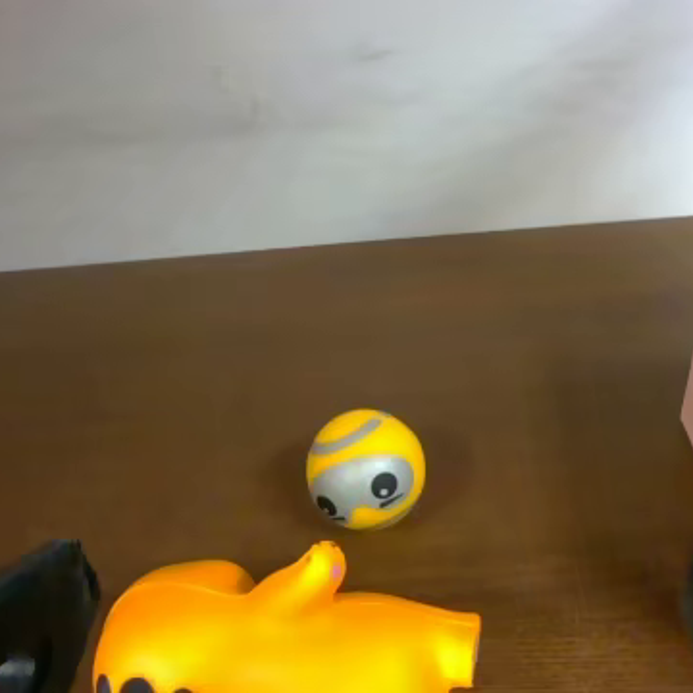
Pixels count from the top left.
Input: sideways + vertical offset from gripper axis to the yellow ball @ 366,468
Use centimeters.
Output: Go 1.2 cm to the left and 10.8 cm down.
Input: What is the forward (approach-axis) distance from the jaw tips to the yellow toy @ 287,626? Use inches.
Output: 3.3 in or so.
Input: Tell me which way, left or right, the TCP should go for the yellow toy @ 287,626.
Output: Left, no doubt.
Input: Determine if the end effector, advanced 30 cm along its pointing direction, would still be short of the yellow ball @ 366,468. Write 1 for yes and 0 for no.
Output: 0
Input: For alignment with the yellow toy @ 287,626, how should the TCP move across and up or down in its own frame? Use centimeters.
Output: Aligning the claw with the yellow toy @ 287,626 in gripper coordinates takes 3.7 cm to the left and 11.2 cm down.
